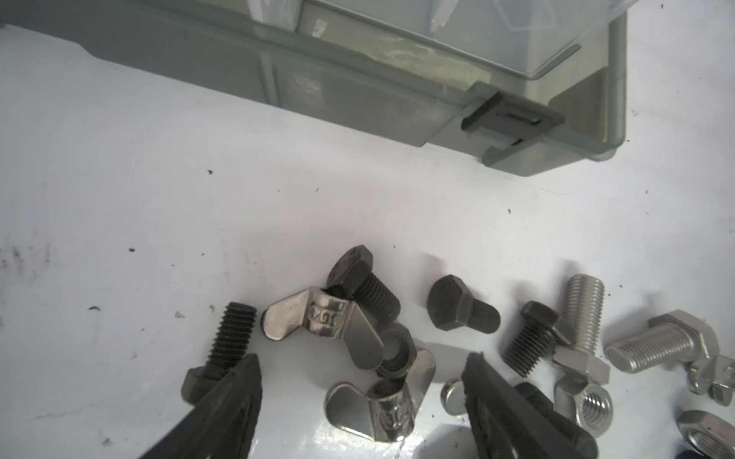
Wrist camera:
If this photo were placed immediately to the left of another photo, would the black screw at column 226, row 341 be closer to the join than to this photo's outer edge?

No.

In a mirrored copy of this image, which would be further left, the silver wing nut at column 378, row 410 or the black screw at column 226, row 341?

The silver wing nut.

